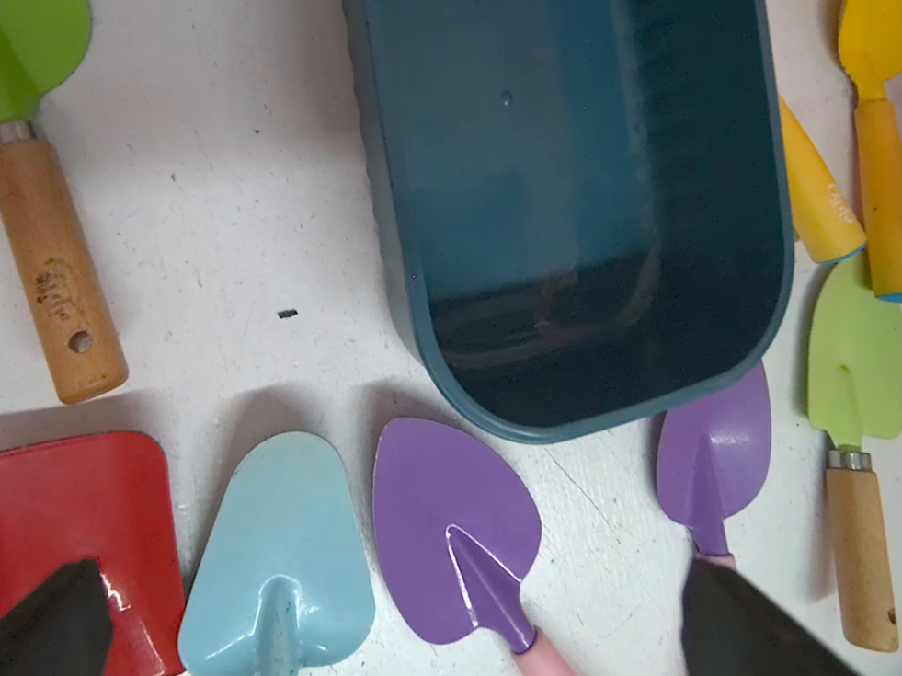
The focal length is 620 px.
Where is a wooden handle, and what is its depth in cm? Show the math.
Pixel: (70, 313)
Edge pixels: (9, 124), (97, 394)
Span in pixels = √((97 − 9)² + (394 − 124)²) = 284 px
Actual span ≈ 8.8 cm
Depth = focal length × actual span ÷ span in pixels = 620 × 8.8 ÷ 284 = 19.2 cm
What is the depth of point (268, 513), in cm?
22.6
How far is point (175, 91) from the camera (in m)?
0.233
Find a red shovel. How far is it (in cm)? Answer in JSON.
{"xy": [70, 500], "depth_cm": 20.7}
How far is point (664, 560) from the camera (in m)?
0.304
